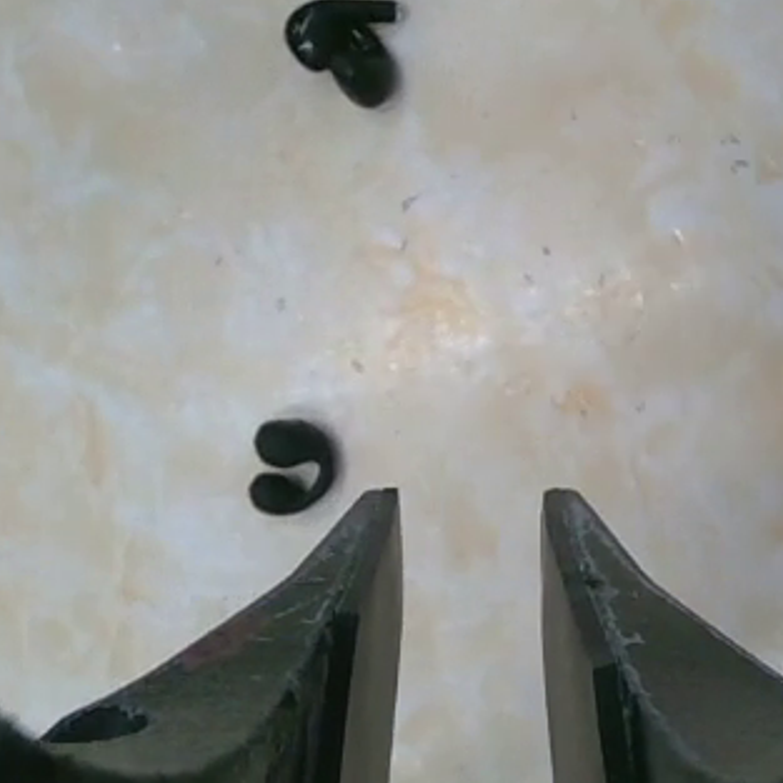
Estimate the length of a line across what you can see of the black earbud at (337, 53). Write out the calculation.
Actual size ≈ 2.6 cm
Edges: (293, 53), (388, 53)
Size in pixels = 388 - 293 = 95 px
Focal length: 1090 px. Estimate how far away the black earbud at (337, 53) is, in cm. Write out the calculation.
Depth = focal length * actual size / size in pixels = 1090 * 2.6 / 95 = 29.8 cm
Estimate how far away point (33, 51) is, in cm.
32.1
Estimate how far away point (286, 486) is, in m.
0.299
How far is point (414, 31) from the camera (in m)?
0.296
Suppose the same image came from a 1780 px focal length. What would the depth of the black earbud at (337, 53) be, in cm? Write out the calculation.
Depth = focal length * actual size / size in pixels = 1780 * 2.6 / 95 = 48.7 cm
